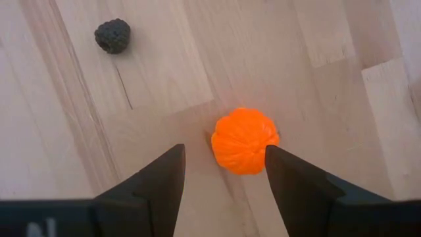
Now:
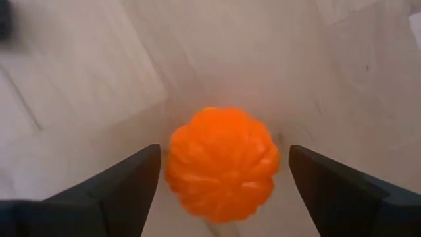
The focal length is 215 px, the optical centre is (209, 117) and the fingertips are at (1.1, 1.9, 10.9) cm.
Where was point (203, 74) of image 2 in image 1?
[237, 87]
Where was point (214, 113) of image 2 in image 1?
[244, 111]
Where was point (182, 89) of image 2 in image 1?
[222, 95]
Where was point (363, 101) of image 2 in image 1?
[331, 118]
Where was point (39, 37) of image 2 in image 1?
[141, 51]
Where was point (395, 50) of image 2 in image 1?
[352, 89]
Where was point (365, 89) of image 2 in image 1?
[333, 110]
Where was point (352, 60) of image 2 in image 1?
[327, 92]
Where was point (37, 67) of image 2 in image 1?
[137, 69]
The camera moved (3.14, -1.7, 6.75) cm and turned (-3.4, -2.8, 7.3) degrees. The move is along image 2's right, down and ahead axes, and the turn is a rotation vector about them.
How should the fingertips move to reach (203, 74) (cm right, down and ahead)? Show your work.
Same point in image 1: (237, 87)
Lens distortion: small
Without the rotation = (237, 87) rotated by (3.4, 2.8, -7.3) degrees = (243, 70)
Disparity in x = 243 - 203 = 40 px
Pixels from centre = 243 - 209 = 34 px
Depth = (focal length * move right - pixels from centre * move ahead) / disparity = (215 * 3.14 - 34 * 6.75) / 40 = (675.1 - 229.5) / 40 = 445.6 / 40 = 11.1 cm
Right of the camera = (x - centre x) * depth / focal length = (203 - 209) * 11.1 / 215 = -0.3 cm
Down from the camera = (y - centre y) * depth / focal length = (74 - 117) * 11.1 / 215 = -2.2 cm
From the fingertips = (right, down, depth) - fingertips = (-0.3, -2.2, 11.1) - (1.1, 1.9, 10.9) = (-1.4, -4.1, 0.2) cm
Would closing now pinch that exact spot? no
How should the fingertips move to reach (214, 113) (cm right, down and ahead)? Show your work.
Same point in image 1: (244, 111)
Lens distortion: small
Without the rotation = (244, 111) rotated by (3.4, 2.8, -7.3) degrees = (253, 93)
Disparity in x = 253 - 214 = 39 px
Pixels from centre = 253 - 209 = 44 px
Depth = (focal length * move right - pixels from centre * move ahead) / disparity = (215 * 3.14 - 44 * 6.75) / 39 = (675.1 - 297) / 39 = 378.1 / 39 = 9.7 cm
Right of the camera = (x - centre x) * depth / focal length = (214 - 209) * 9.7 / 215 = 0.2 cm
Down from the camera = (y - centre y) * depth / focal length = (113 - 117) * 9.7 / 215 = -0.2 cm
From the fingertips = (right, down, depth) - fingertips = (0.2, -0.2, 9.7) - (1.1, 1.9, 10.9) = (-0.9, -2.1, -1.2) cm
Would closing now pinch that exact spot? no
